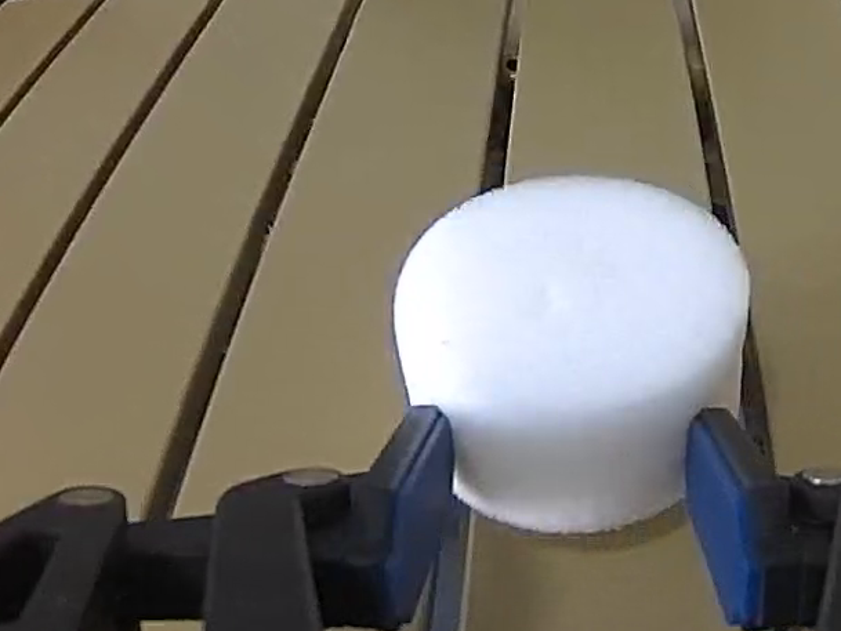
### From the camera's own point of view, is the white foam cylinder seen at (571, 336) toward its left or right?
right

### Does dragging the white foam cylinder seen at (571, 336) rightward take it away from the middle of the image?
yes

